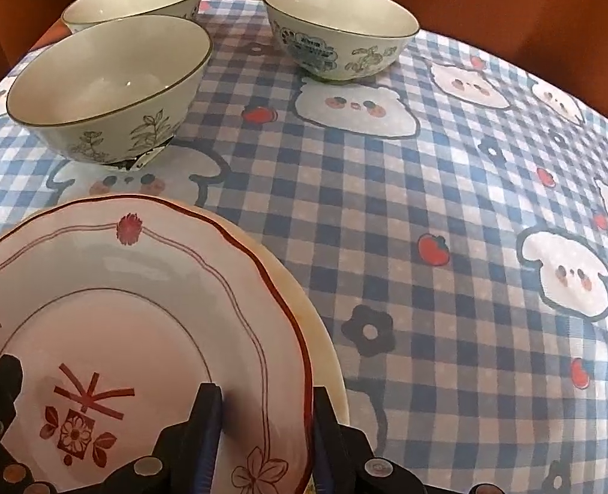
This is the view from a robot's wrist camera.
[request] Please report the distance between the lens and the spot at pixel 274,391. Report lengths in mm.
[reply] 106 mm
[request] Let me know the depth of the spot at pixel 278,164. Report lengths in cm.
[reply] 23.8 cm
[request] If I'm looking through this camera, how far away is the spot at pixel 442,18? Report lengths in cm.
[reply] 38.7 cm
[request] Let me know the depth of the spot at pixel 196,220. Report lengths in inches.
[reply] 5.2 in
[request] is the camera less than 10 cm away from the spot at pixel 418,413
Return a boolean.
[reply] false
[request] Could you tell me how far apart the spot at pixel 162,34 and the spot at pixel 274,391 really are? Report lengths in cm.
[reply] 23.1 cm
